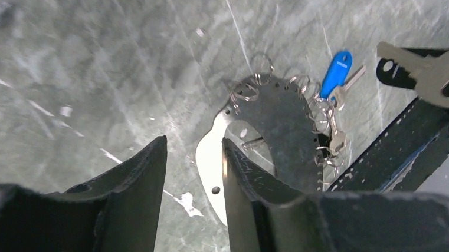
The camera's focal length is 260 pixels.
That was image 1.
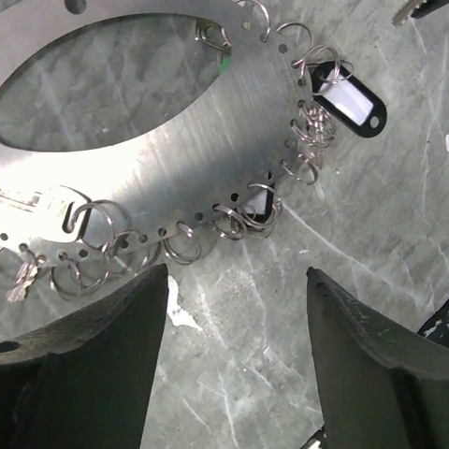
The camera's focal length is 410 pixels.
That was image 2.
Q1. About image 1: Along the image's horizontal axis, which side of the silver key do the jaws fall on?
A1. left

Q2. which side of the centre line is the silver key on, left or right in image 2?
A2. left

